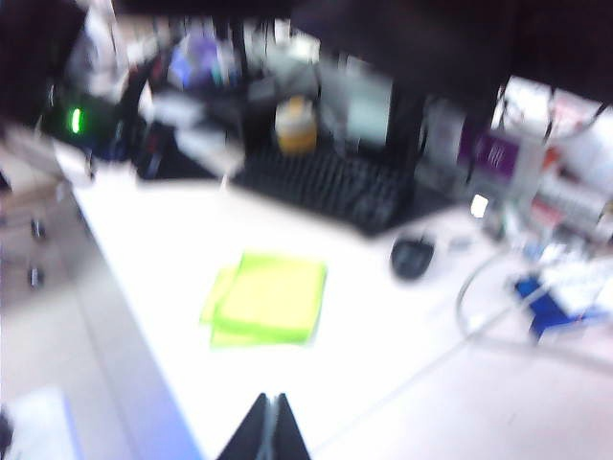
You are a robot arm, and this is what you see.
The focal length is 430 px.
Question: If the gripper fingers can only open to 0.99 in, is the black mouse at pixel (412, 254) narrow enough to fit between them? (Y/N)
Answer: N

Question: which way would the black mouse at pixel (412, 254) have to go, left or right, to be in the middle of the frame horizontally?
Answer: left

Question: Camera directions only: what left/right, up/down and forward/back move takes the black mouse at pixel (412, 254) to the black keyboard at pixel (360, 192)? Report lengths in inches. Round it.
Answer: 3 in left, then 4 in up, then 5 in forward

